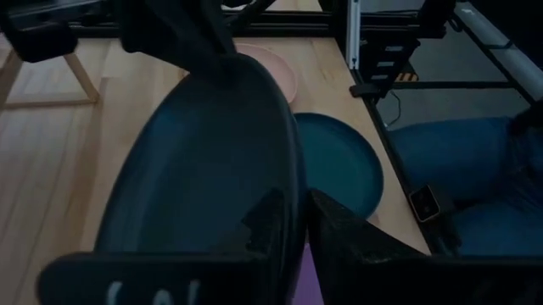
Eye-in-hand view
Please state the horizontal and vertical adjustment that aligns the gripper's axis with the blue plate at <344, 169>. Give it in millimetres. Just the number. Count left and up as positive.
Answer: (-97, -111)
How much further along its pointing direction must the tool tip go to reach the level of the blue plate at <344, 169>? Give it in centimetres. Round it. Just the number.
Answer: 30
